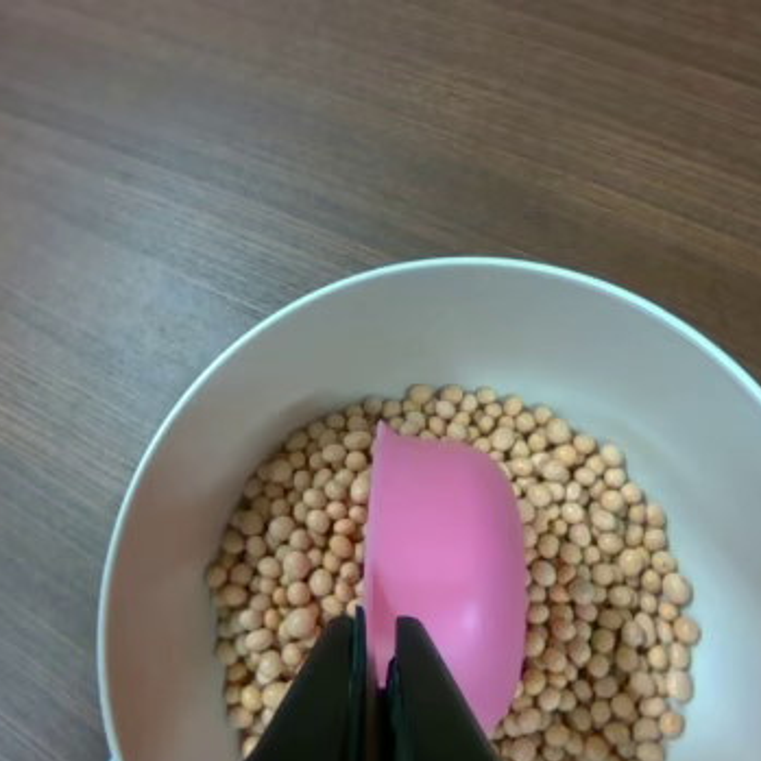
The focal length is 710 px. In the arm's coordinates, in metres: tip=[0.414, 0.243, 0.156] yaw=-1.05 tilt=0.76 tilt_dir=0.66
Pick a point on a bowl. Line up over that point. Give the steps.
Bowl: pixel (511, 325)
Where the gripper would land: (438, 636)
Gap right in the picture ≈ 0.026 m
Gap up in the picture ≈ 0.082 m
Picture right, in the arm's axes = (cos(yaw), sin(yaw)) = (cos(-1.05), sin(-1.05)) = (0.498, -0.867)
Picture up, in the arm's axes = (-sin(yaw), cos(yaw)) = (0.867, 0.498)
Move = gap right × picture right + gap up × picture up = 0.026 × (0.498, -0.867) + 0.082 × (0.867, 0.498) = (0.084, 0.018) m
Target = tip + move = (0.414, 0.243) + (0.084, 0.018) = (0.498, 0.261) m
Distance to move = √(0.084² + 0.018²) = 0.086 m
Lined up before moving (within 0.02 m)? 0.086 ≥ 0.02, so no
